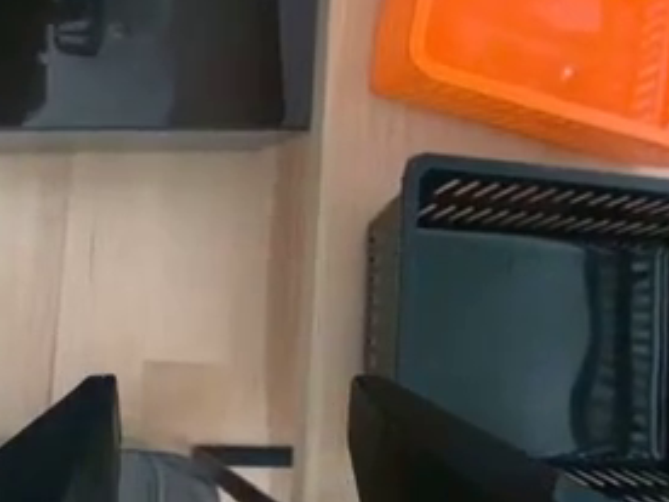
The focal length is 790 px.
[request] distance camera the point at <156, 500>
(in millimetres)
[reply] 403 mm
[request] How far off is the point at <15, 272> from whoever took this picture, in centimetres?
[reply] 38.2 cm
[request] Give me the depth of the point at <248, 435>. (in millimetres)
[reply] 430 mm
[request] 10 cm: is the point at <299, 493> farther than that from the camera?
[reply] yes
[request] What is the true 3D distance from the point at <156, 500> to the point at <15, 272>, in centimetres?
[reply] 14.1 cm
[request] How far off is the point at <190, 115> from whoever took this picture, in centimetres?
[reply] 42.4 cm
